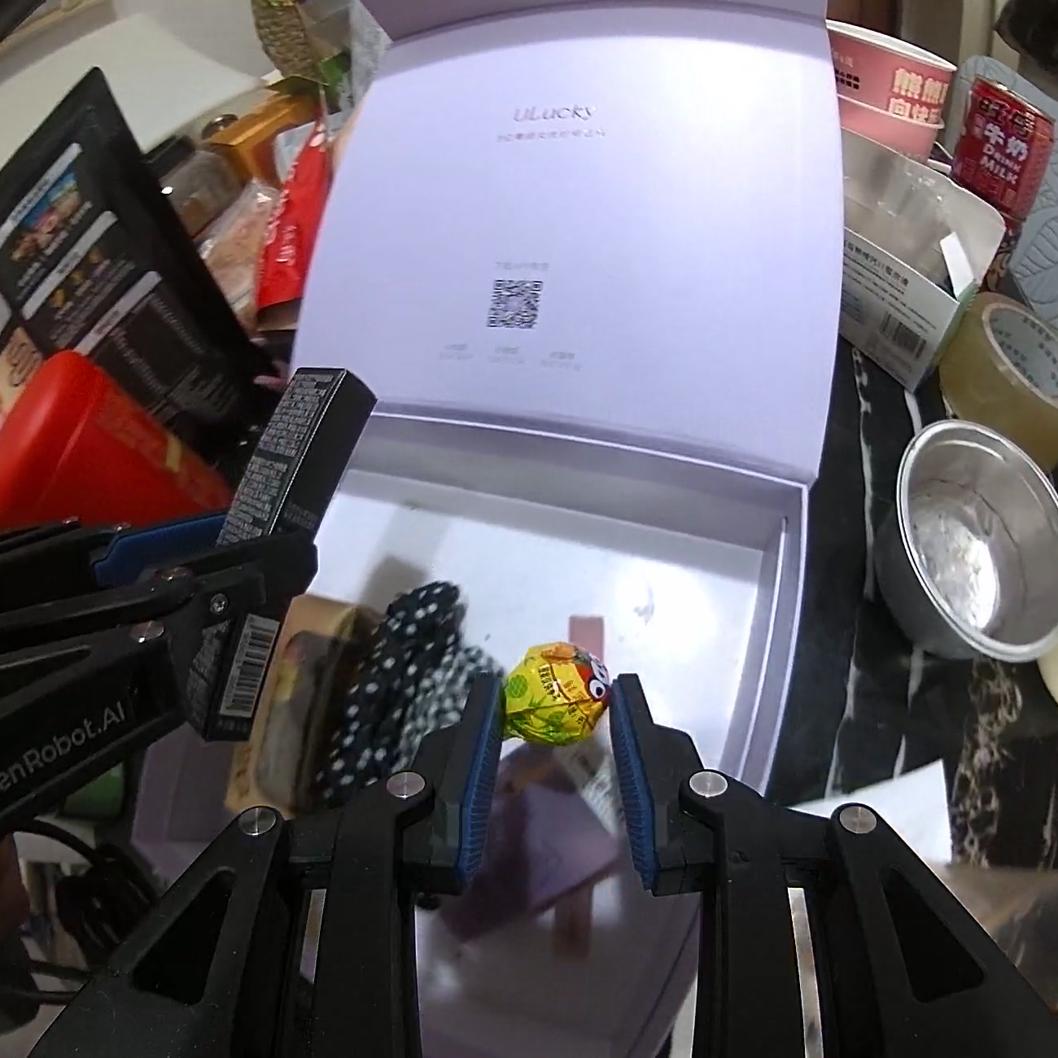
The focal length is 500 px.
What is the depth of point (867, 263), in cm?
18.5
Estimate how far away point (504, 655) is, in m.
0.20
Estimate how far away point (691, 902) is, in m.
0.14
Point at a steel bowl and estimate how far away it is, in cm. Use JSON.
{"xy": [976, 560], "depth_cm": 16.8}
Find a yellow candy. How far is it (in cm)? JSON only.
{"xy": [556, 696], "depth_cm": 10.9}
